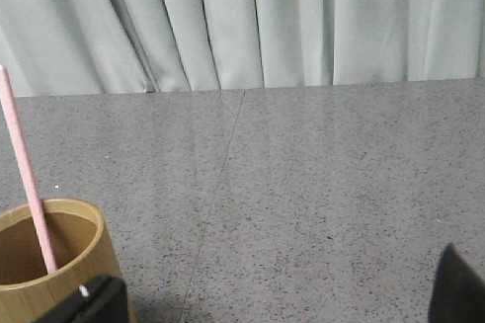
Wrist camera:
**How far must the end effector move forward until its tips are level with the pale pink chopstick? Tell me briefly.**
The pale pink chopstick is 18.8 cm ahead.

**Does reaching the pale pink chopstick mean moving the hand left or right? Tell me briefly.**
Left, as far as I can tell.

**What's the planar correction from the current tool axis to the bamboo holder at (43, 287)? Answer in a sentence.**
The gripper should go 12.2 cm to the left and 7.7 cm down.

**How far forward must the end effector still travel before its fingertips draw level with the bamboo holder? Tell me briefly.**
About 12.3 cm, forward only.

